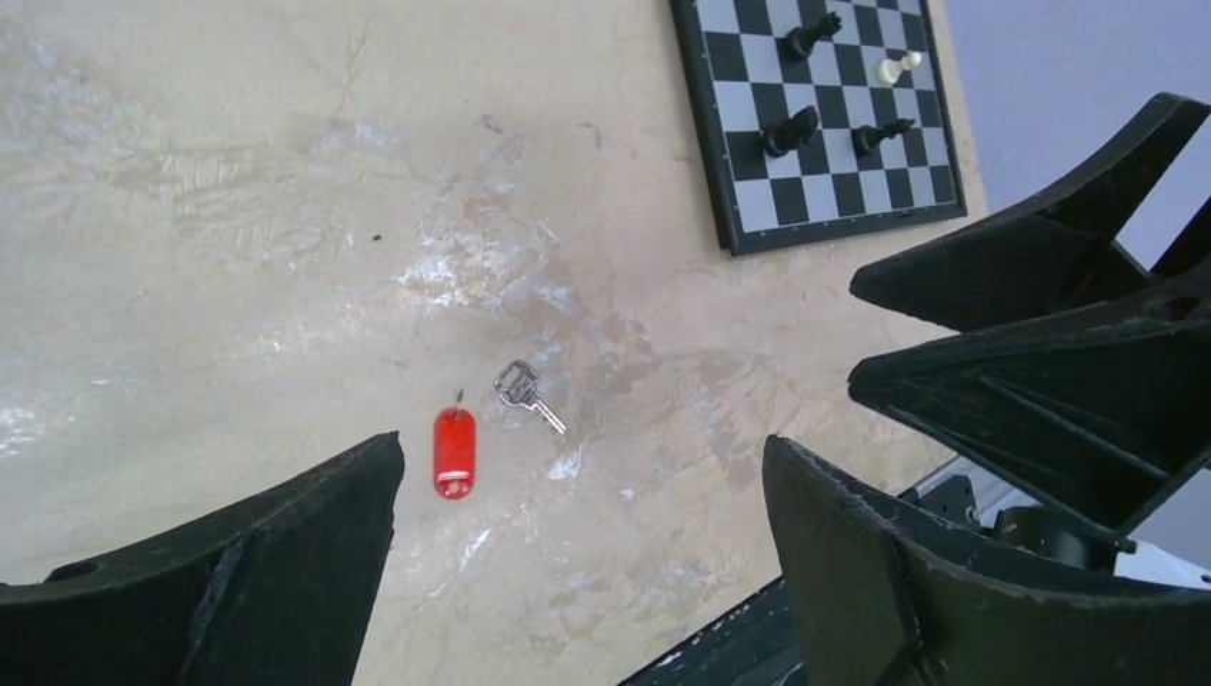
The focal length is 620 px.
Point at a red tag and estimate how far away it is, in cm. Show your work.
Pixel: (456, 422)
Edge pixels: (455, 408), (455, 499)
Size in the image = 499 − 408 = 91 px
True size ≈ 4.9 cm
Distance = focal length × true size / size in the image = 620 × 4.9 / 91 = 33.4 cm
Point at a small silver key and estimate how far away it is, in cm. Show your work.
Pixel: (514, 385)
Edge pixels: (504, 371), (565, 432)
Size in the image = √((565 − 504)² + (432 − 371)²) = 86 px
True size ≈ 5.2 cm
Distance = focal length × true size / size in the image = 620 × 5.2 / 86 = 37.5 cm
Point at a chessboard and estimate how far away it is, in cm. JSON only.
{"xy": [821, 193], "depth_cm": 47.8}
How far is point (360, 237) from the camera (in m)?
0.32
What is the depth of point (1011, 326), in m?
0.17
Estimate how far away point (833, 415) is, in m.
0.50
